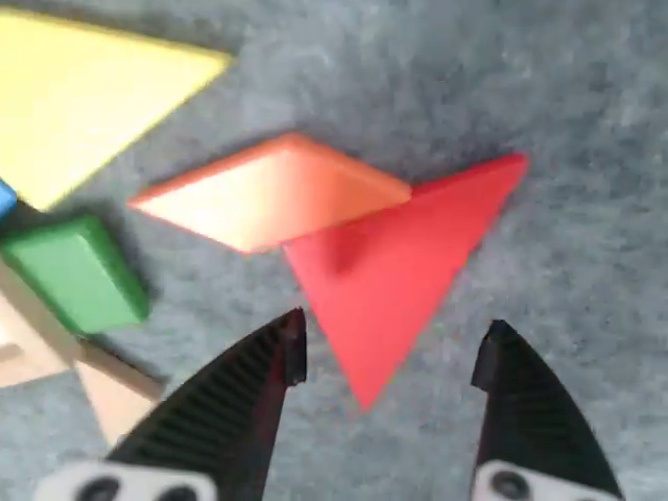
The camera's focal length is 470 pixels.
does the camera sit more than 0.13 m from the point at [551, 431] No
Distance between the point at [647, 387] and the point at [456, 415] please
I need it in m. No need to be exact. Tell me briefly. approx 0.07 m
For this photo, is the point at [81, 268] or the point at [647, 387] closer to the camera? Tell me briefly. the point at [81, 268]
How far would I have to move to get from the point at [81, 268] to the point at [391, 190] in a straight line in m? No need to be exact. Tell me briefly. My estimate is 0.09 m.
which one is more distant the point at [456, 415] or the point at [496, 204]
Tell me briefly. Looks like the point at [456, 415].
